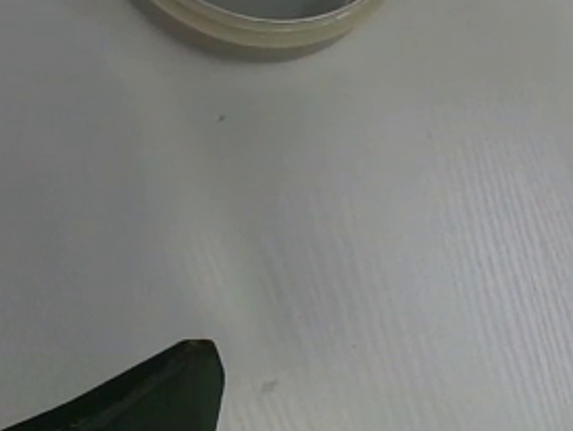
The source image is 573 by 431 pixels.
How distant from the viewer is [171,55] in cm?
33.0

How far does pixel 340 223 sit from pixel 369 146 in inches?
1.35

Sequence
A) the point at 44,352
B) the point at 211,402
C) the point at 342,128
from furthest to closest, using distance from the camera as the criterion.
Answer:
the point at 342,128, the point at 44,352, the point at 211,402

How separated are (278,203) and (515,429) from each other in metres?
0.142

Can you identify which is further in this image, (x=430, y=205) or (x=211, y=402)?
(x=430, y=205)

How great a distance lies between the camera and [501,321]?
0.344 meters

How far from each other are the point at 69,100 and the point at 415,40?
13.9 centimetres

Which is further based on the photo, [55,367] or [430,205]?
[430,205]

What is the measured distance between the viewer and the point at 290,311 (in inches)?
13.01

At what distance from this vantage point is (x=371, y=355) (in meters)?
0.334

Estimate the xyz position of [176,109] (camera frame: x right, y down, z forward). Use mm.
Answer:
(-41, -41, 328)

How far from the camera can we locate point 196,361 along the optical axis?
14.2cm

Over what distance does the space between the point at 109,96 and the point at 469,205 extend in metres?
0.150

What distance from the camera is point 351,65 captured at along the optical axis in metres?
0.340

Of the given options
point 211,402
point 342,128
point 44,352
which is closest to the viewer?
point 211,402

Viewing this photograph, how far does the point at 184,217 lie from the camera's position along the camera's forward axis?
0.327 m

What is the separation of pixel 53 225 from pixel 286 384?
106mm

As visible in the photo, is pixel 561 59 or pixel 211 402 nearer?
pixel 211 402

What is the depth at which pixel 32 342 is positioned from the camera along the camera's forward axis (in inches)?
12.43

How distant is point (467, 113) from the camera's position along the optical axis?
34.7cm

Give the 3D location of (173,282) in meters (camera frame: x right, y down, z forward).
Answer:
(-0.042, 0.026, 0.325)

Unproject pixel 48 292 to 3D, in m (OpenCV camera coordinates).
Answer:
(-0.085, 0.029, 0.318)

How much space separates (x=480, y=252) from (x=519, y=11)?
0.358 feet
